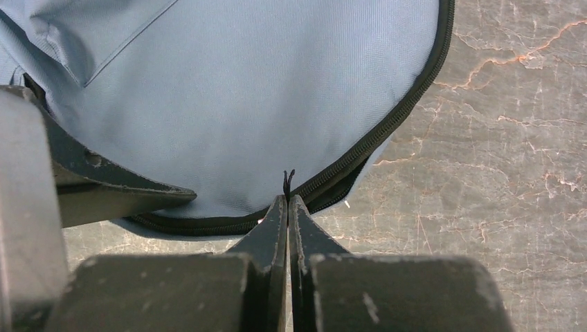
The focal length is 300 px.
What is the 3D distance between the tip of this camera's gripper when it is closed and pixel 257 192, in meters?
0.07

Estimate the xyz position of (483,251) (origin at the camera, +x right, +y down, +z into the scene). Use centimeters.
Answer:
(20.5, 9.0, 31.7)

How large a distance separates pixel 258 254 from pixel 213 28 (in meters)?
0.20

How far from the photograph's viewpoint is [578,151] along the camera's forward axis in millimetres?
319

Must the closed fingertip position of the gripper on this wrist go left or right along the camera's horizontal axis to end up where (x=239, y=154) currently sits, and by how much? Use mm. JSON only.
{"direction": "left", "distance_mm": 37}

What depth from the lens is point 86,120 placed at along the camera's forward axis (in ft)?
0.75

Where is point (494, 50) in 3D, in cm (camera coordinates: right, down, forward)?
(21.4, -12.3, 31.3)

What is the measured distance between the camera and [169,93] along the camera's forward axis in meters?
0.23

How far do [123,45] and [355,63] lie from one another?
17.6 centimetres

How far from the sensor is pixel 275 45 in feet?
0.73

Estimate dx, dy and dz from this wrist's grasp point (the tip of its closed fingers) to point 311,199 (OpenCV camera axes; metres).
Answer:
(0.014, 0.004, 0.043)

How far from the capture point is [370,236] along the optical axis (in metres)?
0.31

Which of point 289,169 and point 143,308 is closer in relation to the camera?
point 143,308

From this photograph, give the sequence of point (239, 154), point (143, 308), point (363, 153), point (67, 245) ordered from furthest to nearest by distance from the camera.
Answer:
point (67, 245) → point (239, 154) → point (363, 153) → point (143, 308)

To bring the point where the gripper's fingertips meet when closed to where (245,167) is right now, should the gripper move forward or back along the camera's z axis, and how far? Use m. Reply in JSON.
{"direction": "forward", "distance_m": 0.070}

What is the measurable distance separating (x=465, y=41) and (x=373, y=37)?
6.47 inches

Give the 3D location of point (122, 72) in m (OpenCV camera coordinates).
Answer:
(-0.131, -0.073, 0.229)

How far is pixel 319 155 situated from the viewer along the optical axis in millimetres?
208

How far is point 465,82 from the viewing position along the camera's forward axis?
31.2cm

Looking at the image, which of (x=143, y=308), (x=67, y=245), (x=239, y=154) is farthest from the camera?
(x=67, y=245)

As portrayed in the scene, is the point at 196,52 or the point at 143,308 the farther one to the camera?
the point at 196,52

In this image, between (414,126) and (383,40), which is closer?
(383,40)

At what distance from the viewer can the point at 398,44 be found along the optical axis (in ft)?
0.68

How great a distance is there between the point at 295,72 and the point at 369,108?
0.06m

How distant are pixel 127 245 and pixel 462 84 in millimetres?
386

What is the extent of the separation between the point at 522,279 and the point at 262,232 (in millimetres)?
356

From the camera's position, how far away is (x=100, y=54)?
8.99 inches
